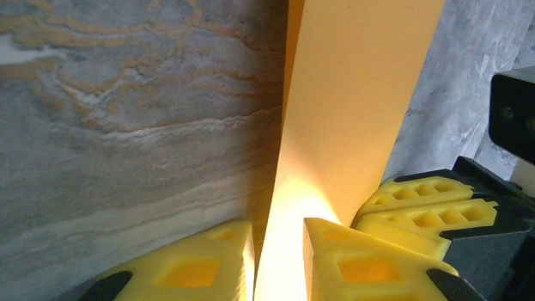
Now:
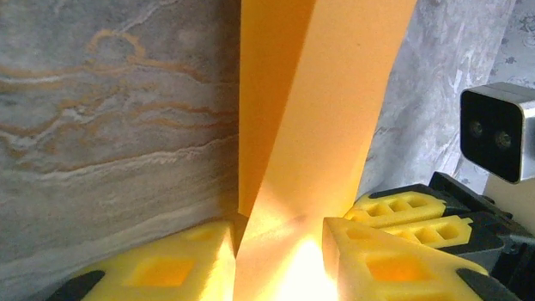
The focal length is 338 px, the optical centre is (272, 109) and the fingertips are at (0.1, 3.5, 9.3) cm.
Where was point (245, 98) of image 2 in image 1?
[286, 70]
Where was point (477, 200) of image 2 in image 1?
[503, 185]
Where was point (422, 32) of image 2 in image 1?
[455, 12]
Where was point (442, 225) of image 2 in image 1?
[467, 207]
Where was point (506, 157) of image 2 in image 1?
out of view
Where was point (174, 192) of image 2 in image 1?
[220, 161]
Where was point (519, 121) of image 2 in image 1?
out of view
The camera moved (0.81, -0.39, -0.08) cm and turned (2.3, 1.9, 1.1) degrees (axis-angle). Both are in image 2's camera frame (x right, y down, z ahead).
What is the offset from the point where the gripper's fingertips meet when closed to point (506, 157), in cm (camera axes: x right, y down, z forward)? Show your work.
Match in image 1: out of view, so can't triangulate
Estimated depth ≈ 16.5 cm
Right of the camera ≈ 11.6 cm
Down from the camera ≈ 2.4 cm
Offset = (right, down, depth) - fingertips = (11.6, 2.4, 16.5) - (0.1, 3.5, 9.3) = (11.5, -1.1, 7.2) cm
Is that point where the fingertips would close? no
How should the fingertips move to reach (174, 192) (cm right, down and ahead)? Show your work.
Match in image 1: (220, 161)
Lens distortion: small
Without the rotation = (220, 161) rotated by (-2.3, -1.9, -1.1) degrees = (209, 176)
Parallax in x = 209 - 174 = 35 px
Pixels from centre = 209 - 272 = -63 px
Depth = (focal length * move right - pixels from centre * move ahead) / parallax = (338 * 0.81 - (-63) * (-0.08)) / 35 = (273.78 - 5.04) / 35 = 268.74 / 35 = 7.7 cm
Right of the camera = (x - centre x) * depth / focal length = (174 - 272) * 7.7 / 338 = -2.2 cm
Down from the camera = (y - centre y) * depth / focal length = (192 - 109) * 7.7 / 338 = 1.9 cm
Offset = (right, down, depth) - fingertips = (-2.2, 1.9, 7.7) - (0.1, 3.5, 9.3) = (-2.3, -1.6, -1.6) cm
Is that point where the fingertips would close? no
